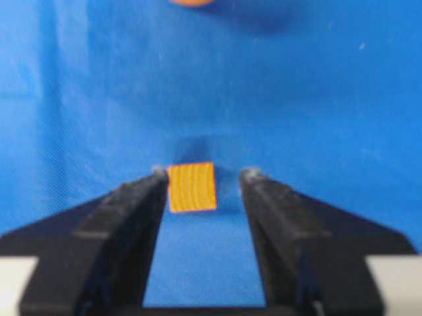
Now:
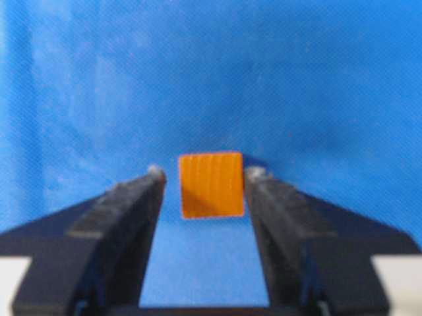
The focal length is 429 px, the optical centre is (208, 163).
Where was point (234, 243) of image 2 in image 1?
[218, 237]
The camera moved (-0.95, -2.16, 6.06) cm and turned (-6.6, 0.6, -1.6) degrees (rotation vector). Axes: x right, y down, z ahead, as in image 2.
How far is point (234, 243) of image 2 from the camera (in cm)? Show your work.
Same point in image 1: (218, 237)
Lens distortion: small
Without the rotation = (218, 237) rotated by (6.6, -0.6, 1.6) degrees = (212, 187)
Shift in y = 187 - 243 = -56 px
Pixels from centre = 187 - 163 = 24 px
Depth = (focal length * move down - pixels from centre * move ahead) / shift = (429 * (-2.16) - 24 * 6.06) / (-56) = (-926.64 - 145.44) / (-56) = -1072.08 / (-56) = 19.1 cm
